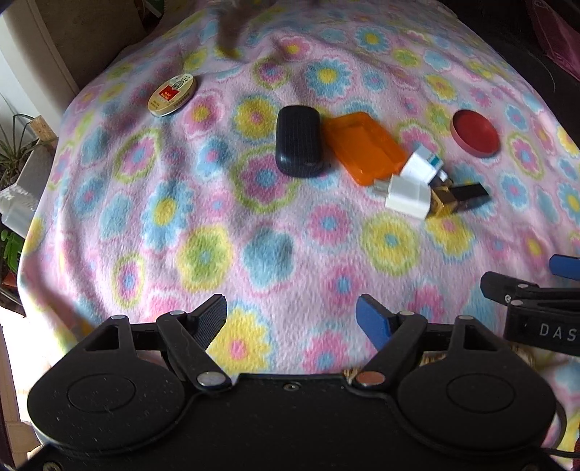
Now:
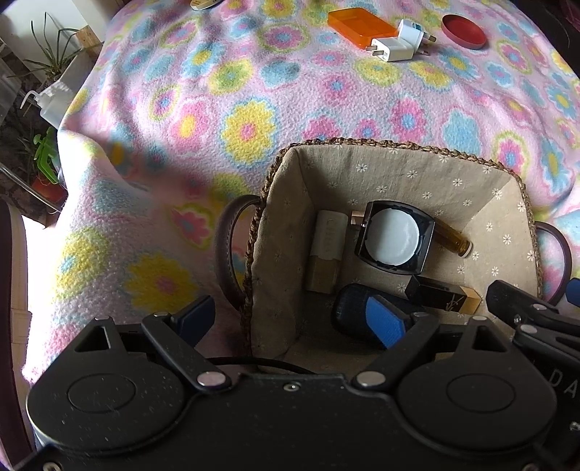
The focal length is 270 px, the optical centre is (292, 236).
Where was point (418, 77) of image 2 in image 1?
[438, 246]
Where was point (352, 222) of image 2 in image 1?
hidden
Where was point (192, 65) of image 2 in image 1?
[154, 224]
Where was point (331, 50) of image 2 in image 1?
[329, 203]
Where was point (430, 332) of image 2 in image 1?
on the gripper
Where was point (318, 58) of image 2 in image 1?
[314, 223]
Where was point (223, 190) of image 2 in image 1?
hidden
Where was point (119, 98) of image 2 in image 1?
[75, 257]
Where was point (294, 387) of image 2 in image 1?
on the gripper
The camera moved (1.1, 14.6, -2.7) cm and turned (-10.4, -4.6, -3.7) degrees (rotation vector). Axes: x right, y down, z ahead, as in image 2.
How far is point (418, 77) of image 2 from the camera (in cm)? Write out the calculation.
Match in image 1: (438, 246)
Lens distortion: too large to triangulate
Depth by eye ≈ 22.3 cm
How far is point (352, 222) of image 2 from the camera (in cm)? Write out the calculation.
Match in image 1: hidden, so can't triangulate
Depth by eye ≈ 25.7 cm
